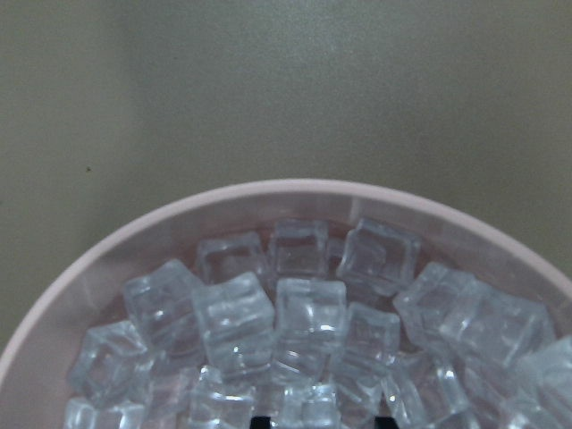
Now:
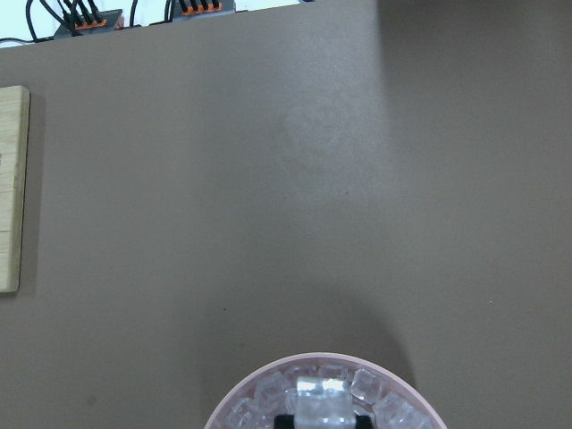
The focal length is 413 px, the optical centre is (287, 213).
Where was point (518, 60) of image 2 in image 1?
out of view
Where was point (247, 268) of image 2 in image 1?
[116, 83]
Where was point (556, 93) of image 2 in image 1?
out of view
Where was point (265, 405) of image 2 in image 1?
[155, 330]
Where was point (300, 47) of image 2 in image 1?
out of view
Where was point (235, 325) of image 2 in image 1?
[114, 193]
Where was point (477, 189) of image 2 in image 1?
out of view
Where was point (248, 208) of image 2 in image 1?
out of view
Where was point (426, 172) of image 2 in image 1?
out of view
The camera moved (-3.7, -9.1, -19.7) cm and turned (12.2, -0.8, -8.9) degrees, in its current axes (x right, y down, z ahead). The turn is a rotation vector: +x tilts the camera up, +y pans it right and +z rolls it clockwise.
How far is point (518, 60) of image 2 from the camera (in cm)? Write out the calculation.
In image 1: out of view, so can't triangulate
Estimated depth ≈ 44.3 cm
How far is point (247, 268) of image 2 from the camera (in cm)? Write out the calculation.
In image 1: (116, 83)
Lens distortion: small
Without the rotation = (116, 83) rotated by (-12.2, 0.8, 8.9) degrees = (145, 152)
Disparity in y = 152 − 268 = -116 px
Pixels from centre = 152 − 213 = -61 px
Depth = (focal length × move down − pixels from centre × move ahead) / disparity = (413 × (-9.1) − (-61) × (-19.7)) / (-116) = (-3758.3 − 1201.7) / (-116) = -4960 / (-116) = 42.8 cm
